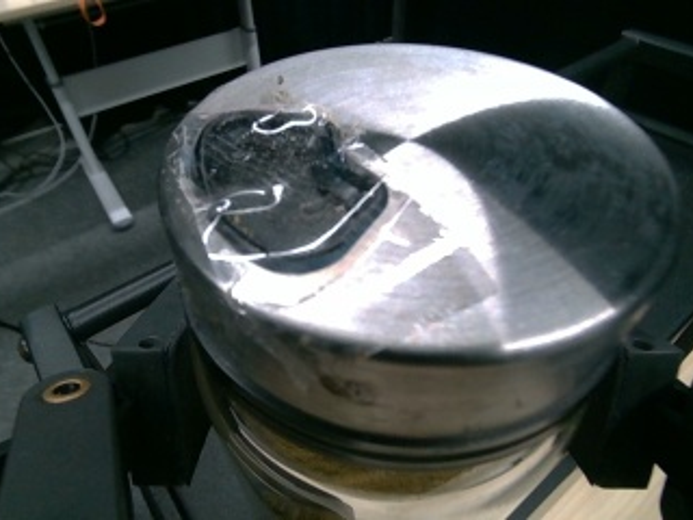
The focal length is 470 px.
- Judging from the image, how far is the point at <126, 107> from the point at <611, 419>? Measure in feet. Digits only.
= 7.0
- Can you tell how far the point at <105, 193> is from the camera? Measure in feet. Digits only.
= 5.2
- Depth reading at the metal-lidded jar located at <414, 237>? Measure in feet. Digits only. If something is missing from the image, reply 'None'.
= 0.2
